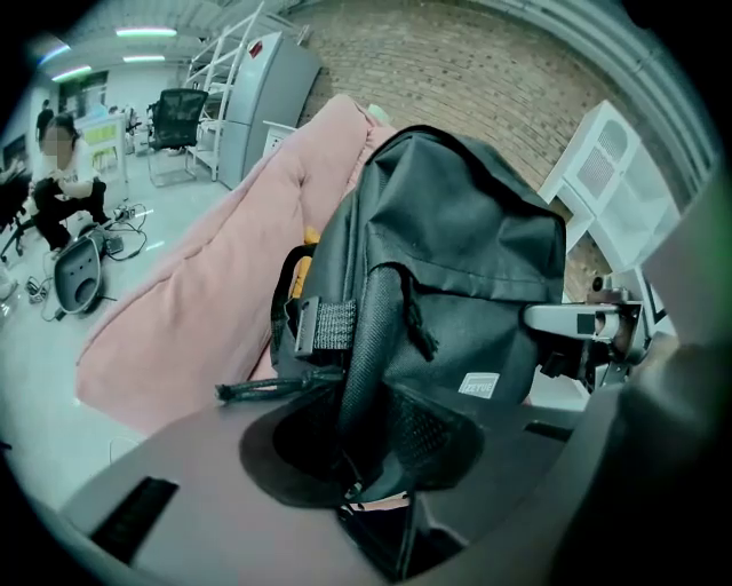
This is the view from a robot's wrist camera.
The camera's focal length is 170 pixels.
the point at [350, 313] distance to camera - 10.0 cm
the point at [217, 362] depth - 13.4 cm
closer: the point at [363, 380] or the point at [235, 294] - the point at [363, 380]
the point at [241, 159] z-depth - 109.5 cm
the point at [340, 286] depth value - 10.8 cm
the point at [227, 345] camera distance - 14.5 cm
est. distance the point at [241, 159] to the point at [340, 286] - 186.3 cm
